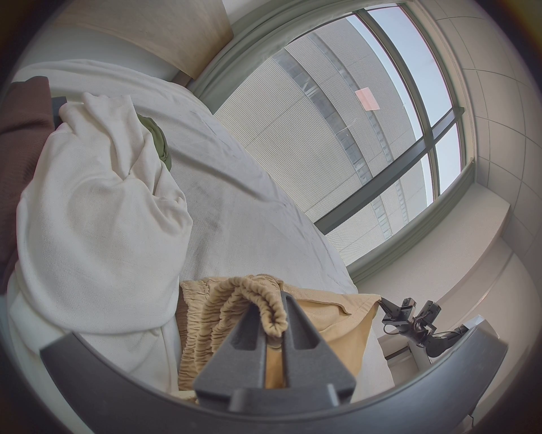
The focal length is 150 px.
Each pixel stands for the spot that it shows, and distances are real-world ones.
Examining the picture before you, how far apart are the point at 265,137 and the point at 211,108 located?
0.433m

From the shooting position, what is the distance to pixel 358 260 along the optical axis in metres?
1.580

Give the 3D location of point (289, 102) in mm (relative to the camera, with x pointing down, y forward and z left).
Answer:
(-837, 895, -138)

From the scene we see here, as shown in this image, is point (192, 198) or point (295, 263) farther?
point (295, 263)

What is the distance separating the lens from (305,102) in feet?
2.944

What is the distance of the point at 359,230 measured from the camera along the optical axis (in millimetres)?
1403

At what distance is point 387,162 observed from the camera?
1.155 m

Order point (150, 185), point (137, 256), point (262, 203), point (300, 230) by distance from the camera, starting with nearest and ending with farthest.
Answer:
point (137, 256) → point (150, 185) → point (262, 203) → point (300, 230)

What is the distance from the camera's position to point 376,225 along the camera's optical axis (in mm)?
1383

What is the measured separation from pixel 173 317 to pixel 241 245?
0.177 m

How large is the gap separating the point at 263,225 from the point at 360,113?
50.85 inches

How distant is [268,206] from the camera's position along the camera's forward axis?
0.517 metres

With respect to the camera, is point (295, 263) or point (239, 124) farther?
point (239, 124)

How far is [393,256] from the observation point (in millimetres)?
1502

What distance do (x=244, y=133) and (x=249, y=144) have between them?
0.087 metres

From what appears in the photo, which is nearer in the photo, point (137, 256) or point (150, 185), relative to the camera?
point (137, 256)

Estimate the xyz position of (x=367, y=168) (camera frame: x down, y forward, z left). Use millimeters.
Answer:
(-463, 1183, -910)

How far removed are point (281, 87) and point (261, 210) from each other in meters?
1.002

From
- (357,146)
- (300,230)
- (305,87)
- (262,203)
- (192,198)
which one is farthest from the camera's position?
(357,146)

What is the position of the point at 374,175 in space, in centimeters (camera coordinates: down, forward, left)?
(-41.1, 122.0, -101.9)

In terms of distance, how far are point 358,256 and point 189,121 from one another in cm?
195.6

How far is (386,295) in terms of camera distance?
1.381 metres

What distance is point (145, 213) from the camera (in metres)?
0.100
